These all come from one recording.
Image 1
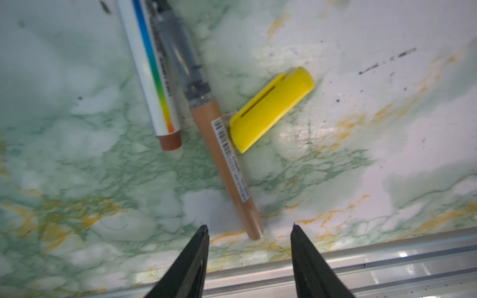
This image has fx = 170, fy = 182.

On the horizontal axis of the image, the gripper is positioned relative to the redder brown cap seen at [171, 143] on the right.
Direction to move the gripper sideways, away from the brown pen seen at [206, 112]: right.
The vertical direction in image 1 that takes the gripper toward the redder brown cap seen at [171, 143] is up.
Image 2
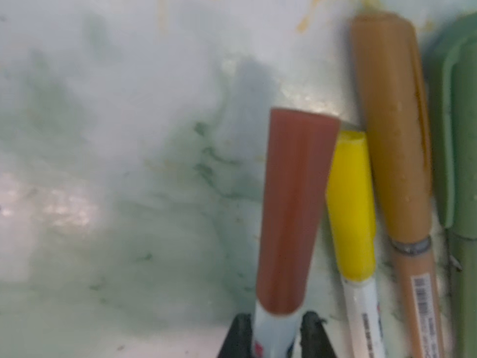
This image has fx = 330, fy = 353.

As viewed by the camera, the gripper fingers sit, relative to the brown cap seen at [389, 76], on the left.
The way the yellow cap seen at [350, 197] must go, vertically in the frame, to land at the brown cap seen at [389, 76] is up.
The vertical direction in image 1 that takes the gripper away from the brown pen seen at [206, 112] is down.
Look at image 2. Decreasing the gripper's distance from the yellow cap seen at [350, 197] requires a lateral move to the right.
